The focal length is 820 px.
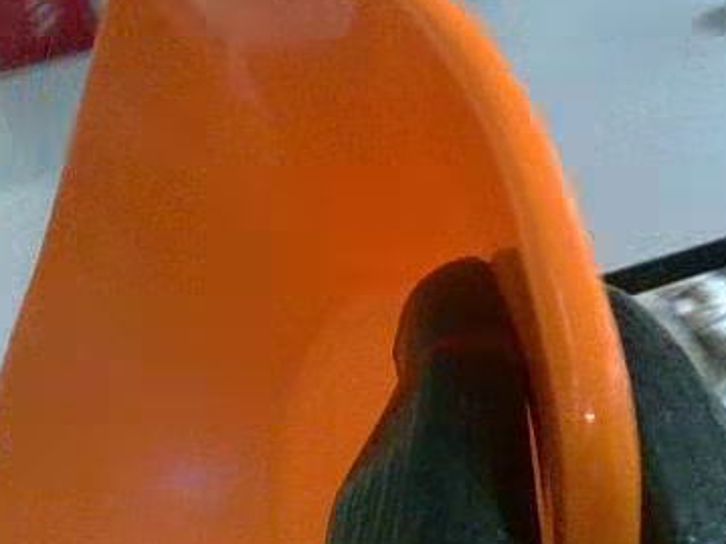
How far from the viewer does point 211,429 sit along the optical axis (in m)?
0.183

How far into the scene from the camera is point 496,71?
7.0cm

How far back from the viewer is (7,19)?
0.963m

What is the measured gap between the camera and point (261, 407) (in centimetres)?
17.8

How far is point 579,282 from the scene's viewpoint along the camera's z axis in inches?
2.40

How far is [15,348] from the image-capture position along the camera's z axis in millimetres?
187

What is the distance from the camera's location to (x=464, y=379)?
0.065m

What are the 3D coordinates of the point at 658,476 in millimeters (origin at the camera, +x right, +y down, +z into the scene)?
(22, 15, 58)

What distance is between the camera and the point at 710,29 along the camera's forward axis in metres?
0.519

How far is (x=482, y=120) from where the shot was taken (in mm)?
69

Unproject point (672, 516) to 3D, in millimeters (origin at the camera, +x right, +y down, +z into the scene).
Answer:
(22, 17, 56)

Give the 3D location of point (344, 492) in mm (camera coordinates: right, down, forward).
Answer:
(-1, 17, 65)
